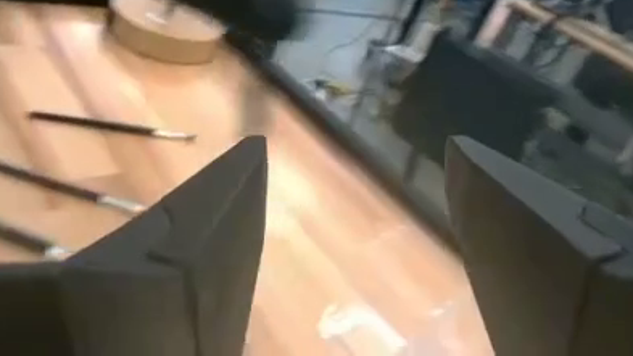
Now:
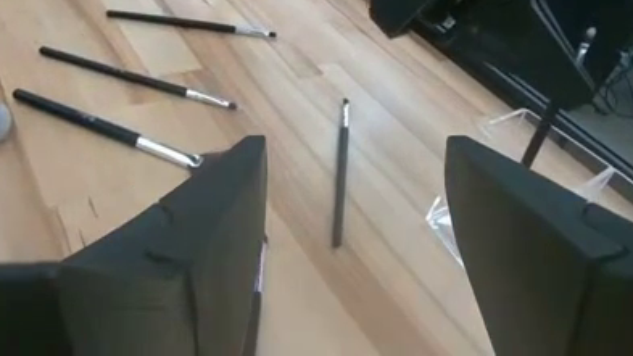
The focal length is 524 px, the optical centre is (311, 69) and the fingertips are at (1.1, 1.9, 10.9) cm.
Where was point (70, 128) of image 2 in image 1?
out of view
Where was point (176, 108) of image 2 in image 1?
[89, 215]
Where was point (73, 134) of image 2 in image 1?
out of view
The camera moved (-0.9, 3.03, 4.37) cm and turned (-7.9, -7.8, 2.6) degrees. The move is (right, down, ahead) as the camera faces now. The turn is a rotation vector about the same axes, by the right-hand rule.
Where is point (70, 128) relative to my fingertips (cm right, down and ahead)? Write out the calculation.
Match in image 1: out of view, so can't triangulate
Estimated depth ≈ 31.3 cm
Right of the camera = (x − centre x) × depth ÷ focal length = (70 − 311) × 31.3 ÷ 524 = -14.4 cm
Down from the camera = (y − centre y) × depth ÷ focal length = (128 − 69) × 31.3 ÷ 524 = 3.5 cm
From the fingertips = (right, down, depth) − fingertips = (-14.4, 3.5, 31.3) − (1.1, 1.9, 10.9) = (-15.5, 1.6, 20.4) cm
Between the fingers? no
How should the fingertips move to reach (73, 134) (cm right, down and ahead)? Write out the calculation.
Match in image 1: out of view, so can't triangulate
Estimated depth ≈ 31.0 cm
Right of the camera = (x − centre x) × depth ÷ focal length = (73 − 311) × 31.0 ÷ 524 = -14.1 cm
Down from the camera = (y − centre y) × depth ÷ focal length = (134 − 69) × 31.0 ÷ 524 = 3.8 cm
From the fingertips = (right, down, depth) − fingertips = (-14.1, 3.8, 31.0) − (1.1, 1.9, 10.9) = (-15.2, 1.9, 20.1) cm
Between the fingers? no
